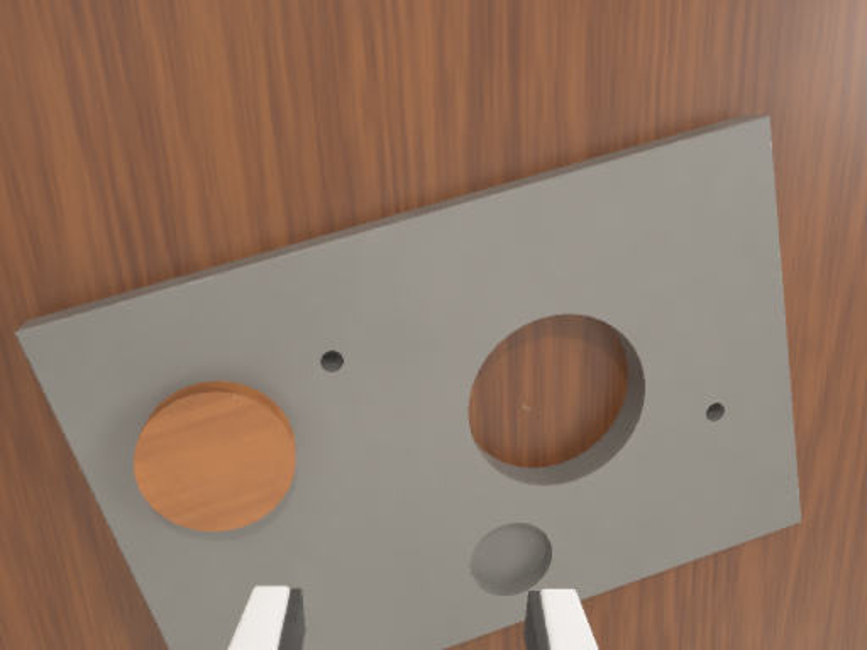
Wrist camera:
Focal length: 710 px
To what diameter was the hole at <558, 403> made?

0.046 m

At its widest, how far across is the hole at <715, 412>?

0.005 m

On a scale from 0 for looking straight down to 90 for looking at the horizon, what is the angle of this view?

21°

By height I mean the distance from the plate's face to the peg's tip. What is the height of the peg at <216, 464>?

0.006 m

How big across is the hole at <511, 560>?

0.022 m

